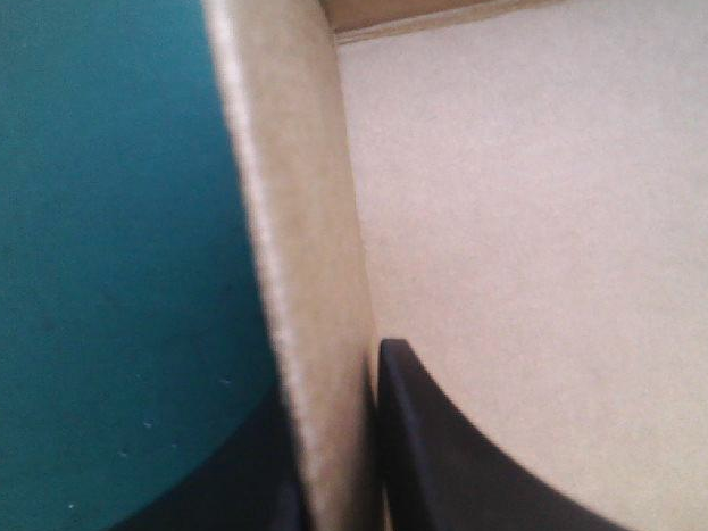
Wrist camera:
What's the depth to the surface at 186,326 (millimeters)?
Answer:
167 mm
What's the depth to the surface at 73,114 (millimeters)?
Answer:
153 mm
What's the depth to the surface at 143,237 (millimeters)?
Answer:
161 mm
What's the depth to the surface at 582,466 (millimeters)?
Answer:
168 mm
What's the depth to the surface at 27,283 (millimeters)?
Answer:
164 mm
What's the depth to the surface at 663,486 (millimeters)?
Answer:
169 mm
